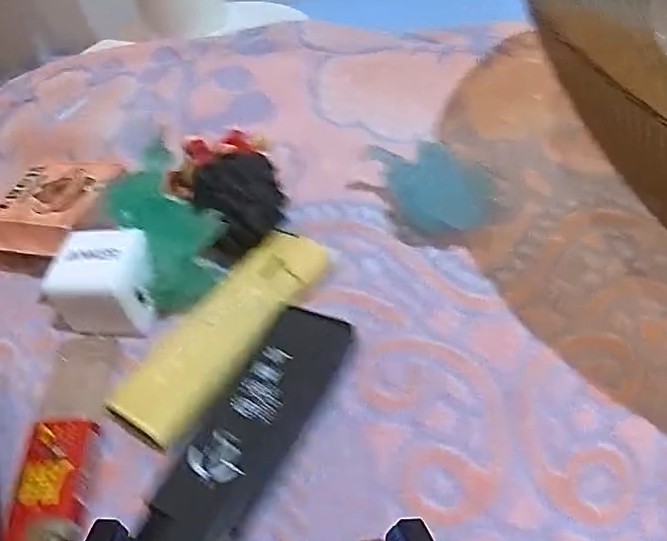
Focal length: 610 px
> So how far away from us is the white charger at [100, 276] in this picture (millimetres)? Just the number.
170
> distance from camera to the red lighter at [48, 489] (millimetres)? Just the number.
136
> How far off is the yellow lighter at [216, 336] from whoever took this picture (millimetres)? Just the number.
167
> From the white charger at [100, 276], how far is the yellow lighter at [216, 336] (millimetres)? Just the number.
40
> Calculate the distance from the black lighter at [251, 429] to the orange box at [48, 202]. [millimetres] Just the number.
131
